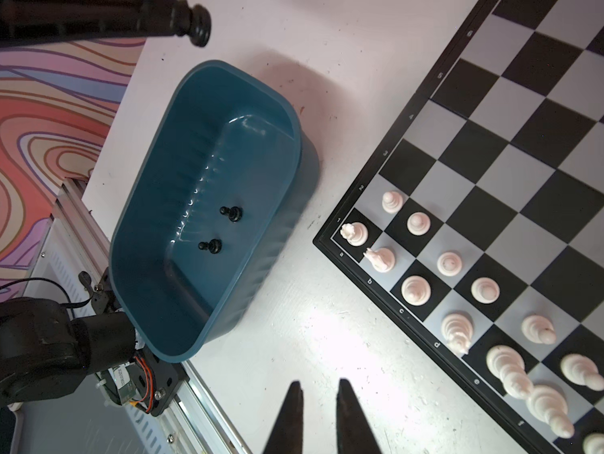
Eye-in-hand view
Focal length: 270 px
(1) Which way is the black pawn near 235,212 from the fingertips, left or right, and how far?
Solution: 8.5 centimetres left
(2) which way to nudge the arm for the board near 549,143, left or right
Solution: right
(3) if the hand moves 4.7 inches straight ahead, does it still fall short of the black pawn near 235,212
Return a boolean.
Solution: true
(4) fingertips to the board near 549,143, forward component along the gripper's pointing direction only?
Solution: 12.0 centimetres
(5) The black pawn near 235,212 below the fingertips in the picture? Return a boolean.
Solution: false
